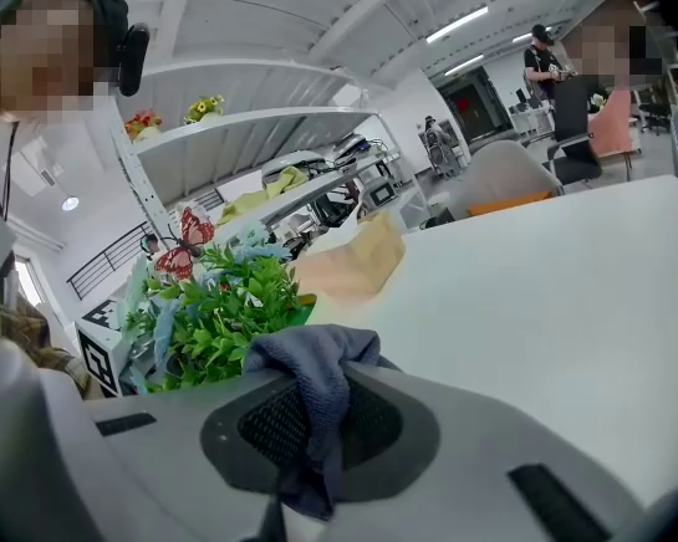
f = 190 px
Q: I'd like the distance from the camera to the point at <411, 243>. Answer in centimetres.
A: About 34.1 cm.
Q: What's the z-distance of the point at <487, 234> from the camera? Answer in centimetres.
A: I'd say 23.4 cm.
Q: Tell me the distance from the camera to the point at <320, 282>. Answer in centimetres.
A: 32.4 cm, roughly.
Q: i need the depth for the point at <402, 245>
Answer in centimetres.
A: Maybe 30.9 cm.
